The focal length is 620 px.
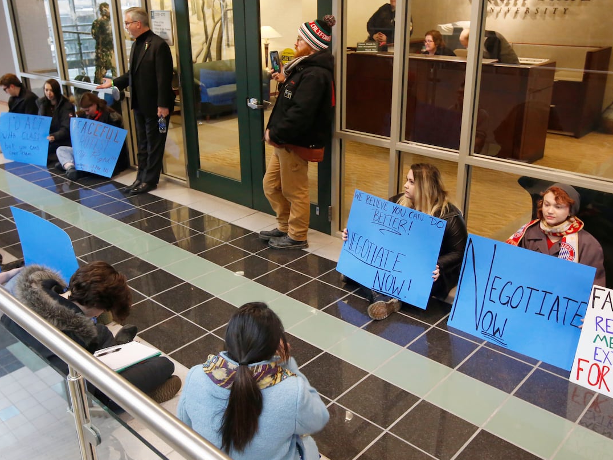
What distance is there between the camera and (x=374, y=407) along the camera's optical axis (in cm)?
329

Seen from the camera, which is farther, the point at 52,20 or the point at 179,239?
the point at 52,20

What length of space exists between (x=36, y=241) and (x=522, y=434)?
317 centimetres

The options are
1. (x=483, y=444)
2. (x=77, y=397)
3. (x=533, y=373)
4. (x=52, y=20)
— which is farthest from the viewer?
(x=52, y=20)

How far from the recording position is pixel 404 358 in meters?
3.72

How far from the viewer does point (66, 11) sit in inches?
305

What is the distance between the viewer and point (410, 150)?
4701 mm

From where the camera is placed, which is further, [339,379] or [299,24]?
[299,24]

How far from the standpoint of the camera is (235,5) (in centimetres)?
557

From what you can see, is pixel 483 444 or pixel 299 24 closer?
pixel 483 444

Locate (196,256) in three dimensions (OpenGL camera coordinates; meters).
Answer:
(-0.91, -0.22, -5.10)

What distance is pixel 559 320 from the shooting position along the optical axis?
3569 millimetres

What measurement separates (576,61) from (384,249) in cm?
171

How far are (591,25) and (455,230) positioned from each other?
1537 mm

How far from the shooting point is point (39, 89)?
909cm

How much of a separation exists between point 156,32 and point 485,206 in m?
3.96

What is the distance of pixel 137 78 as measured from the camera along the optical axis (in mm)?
6350

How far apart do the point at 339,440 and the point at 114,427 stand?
1650mm

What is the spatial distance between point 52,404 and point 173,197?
482 cm

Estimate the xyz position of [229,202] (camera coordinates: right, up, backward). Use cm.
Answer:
(-80, 28, -640)

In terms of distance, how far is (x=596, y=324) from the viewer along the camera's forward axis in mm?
3385

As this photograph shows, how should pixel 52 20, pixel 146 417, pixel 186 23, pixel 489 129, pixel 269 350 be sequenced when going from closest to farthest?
pixel 146 417
pixel 269 350
pixel 489 129
pixel 186 23
pixel 52 20

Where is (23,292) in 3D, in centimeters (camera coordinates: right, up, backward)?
(-127, -28, -278)
